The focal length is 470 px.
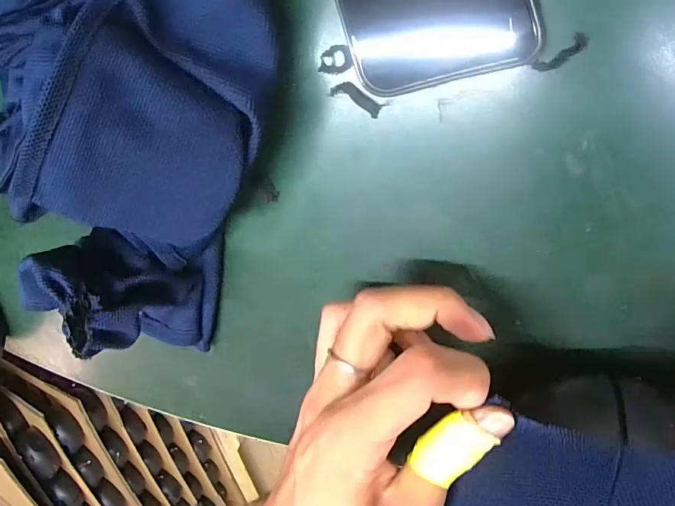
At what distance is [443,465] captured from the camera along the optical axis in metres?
0.165

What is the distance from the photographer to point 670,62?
26.7cm

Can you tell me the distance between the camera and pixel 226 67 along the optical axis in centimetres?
16.5

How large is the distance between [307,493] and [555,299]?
0.135 metres

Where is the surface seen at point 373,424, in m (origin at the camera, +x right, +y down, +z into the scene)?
(0.011, 0.059, 0.154)

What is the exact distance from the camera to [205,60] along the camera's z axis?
0.534 ft

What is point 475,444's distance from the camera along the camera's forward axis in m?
0.162

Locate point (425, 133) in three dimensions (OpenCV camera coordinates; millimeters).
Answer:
(34, -49, 182)

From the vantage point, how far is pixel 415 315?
177 mm

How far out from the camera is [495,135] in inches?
6.78

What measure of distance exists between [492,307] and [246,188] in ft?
0.435

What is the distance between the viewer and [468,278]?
0.206 metres

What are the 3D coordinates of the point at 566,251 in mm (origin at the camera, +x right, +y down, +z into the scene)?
(94, -1, 178)

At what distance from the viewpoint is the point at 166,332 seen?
27.4 centimetres
